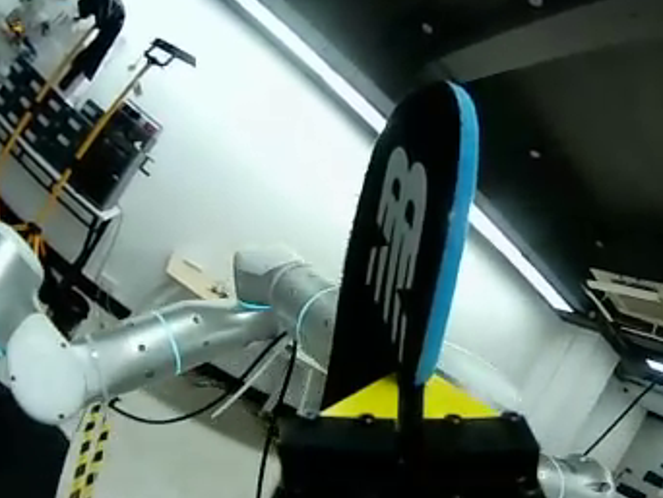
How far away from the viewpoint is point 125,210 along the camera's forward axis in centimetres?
280.9

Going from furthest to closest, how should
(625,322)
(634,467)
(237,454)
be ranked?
(634,467) → (625,322) → (237,454)

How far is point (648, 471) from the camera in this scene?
4.367 meters

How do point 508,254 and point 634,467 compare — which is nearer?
point 508,254

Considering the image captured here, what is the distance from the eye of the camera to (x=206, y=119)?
2.898 m

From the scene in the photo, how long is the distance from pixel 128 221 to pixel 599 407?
240.88 inches

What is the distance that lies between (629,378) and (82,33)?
7501 millimetres

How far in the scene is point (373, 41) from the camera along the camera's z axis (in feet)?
9.530

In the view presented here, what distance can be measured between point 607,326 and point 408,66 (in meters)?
3.566

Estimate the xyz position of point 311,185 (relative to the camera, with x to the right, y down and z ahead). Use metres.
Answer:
(-0.166, -0.502, 3.212)

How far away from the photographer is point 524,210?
349.5cm

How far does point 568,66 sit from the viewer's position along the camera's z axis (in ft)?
7.179

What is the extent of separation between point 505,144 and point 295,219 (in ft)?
6.460

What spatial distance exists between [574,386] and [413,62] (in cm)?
431.6

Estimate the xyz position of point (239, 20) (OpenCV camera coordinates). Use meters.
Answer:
(-0.816, -1.805, 2.876)

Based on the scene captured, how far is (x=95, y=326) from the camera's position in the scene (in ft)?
8.343

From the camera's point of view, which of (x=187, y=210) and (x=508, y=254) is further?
(x=508, y=254)

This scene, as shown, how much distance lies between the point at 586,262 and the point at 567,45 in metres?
2.780

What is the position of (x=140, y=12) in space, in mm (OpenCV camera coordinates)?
(-1624, -1817, 2616)

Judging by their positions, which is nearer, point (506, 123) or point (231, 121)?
point (231, 121)

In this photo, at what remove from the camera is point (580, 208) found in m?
3.444

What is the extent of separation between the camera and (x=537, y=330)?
13.917 feet

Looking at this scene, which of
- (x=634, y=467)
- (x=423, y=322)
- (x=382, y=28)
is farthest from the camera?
(x=634, y=467)
